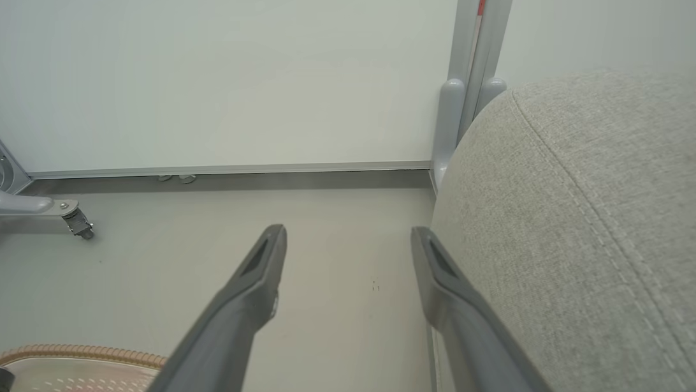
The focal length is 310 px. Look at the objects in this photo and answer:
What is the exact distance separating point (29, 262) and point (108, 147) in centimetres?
27.7

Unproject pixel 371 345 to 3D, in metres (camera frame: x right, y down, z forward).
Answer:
(0.033, 0.205, 0.421)

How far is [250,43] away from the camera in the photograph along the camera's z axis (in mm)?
510

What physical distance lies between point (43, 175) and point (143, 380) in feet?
2.281

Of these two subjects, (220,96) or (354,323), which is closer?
(354,323)

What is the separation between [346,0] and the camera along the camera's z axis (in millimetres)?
471

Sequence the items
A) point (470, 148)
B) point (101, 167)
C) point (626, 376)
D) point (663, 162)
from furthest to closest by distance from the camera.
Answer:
point (101, 167) → point (470, 148) → point (663, 162) → point (626, 376)

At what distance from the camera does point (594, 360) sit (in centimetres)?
11.1

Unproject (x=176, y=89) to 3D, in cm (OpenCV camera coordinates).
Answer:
(-31.1, -19.3, 55.9)

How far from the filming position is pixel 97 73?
542mm

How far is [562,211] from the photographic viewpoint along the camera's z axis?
15.7 cm

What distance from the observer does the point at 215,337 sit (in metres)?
0.067

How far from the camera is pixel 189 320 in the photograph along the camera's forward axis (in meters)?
0.465

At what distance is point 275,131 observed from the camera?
0.605m

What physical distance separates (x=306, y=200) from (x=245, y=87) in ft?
0.826

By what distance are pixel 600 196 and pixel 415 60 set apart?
0.433 meters

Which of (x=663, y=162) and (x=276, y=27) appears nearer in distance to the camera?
(x=663, y=162)

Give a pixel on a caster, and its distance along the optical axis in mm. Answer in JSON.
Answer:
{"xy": [77, 224], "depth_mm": 584}

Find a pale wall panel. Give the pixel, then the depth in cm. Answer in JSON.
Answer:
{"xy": [216, 76], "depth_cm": 54.3}
